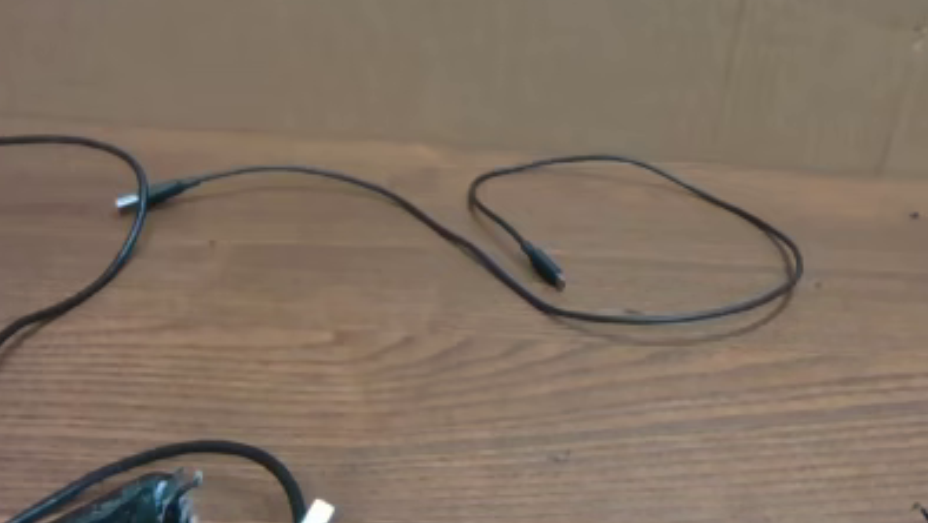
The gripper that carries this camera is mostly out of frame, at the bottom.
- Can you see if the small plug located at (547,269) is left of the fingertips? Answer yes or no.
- yes
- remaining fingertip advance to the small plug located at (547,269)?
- 33.4 cm
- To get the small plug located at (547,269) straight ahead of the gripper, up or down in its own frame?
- down
